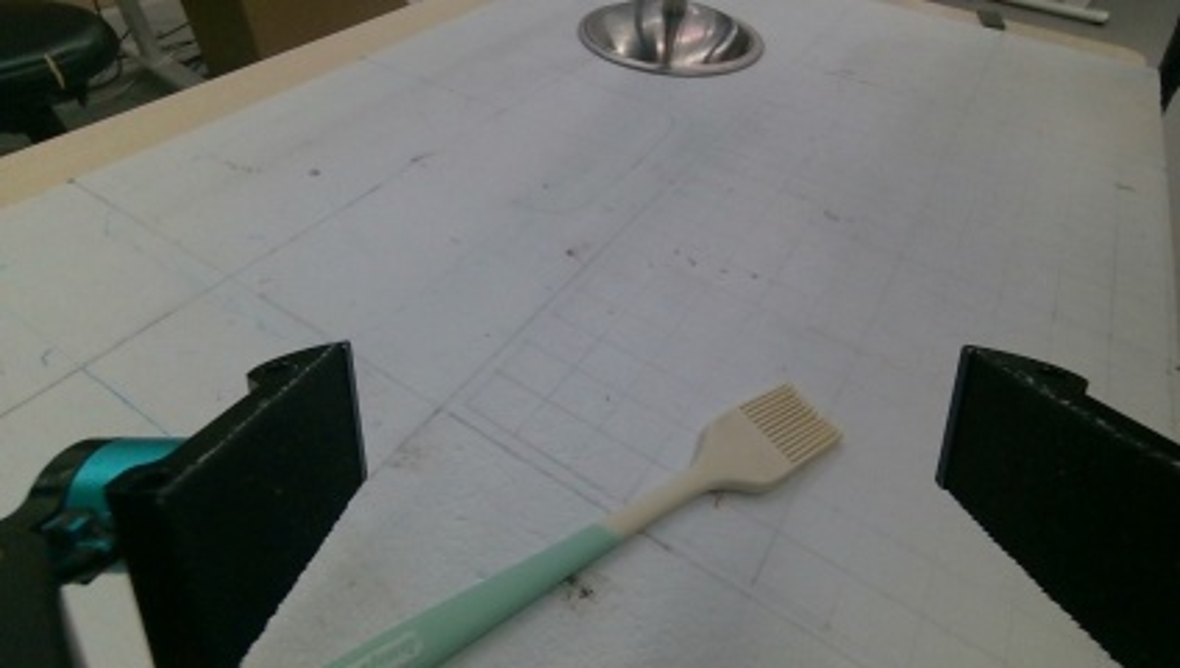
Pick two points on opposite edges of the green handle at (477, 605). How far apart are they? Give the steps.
Physical span ≈ 1.3 cm
Endpoints: (468, 588), (489, 628)
Span in pixels = sqrt((489 - 468)^2 + (628 - 588)^2) = 45 px
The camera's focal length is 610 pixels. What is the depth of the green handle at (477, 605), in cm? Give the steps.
Depth = focal length * physical span / span in pixels = 610 * 1.3 / 45 = 17.6 cm
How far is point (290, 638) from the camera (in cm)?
17.1
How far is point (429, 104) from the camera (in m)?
0.390
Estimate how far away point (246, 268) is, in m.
0.276
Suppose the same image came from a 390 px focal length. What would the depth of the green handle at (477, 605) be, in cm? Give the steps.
Depth = focal length * physical span / span in pixels = 390 * 1.3 / 45 = 11.3 cm
